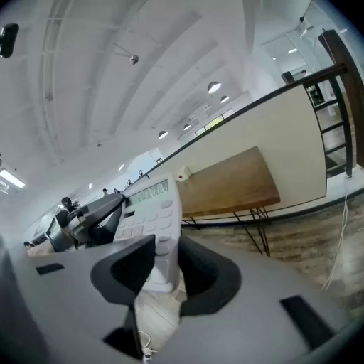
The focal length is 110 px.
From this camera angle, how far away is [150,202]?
14.1 centimetres

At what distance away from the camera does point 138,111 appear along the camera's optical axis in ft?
12.225

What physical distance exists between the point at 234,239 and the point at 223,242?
0.134 meters

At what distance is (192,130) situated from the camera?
20.199 ft

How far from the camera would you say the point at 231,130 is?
0.735 m

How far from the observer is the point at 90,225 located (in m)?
0.121

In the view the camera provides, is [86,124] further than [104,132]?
No

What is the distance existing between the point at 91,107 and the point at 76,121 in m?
0.635

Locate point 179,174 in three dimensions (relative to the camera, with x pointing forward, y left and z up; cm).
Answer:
(104.5, 2.3, 7.3)

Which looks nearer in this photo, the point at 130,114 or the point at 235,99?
the point at 130,114

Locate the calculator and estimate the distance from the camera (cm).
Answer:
(150, 212), 13.2 cm

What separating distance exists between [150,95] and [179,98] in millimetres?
1445

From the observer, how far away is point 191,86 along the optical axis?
12.005ft

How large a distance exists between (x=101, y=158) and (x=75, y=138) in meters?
1.325

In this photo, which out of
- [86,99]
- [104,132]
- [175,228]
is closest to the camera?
[175,228]

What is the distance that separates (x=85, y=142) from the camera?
3.091 m

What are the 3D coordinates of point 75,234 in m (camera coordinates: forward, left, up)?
(0.103, 0.152, -0.078)

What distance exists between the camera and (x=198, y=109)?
17.055ft
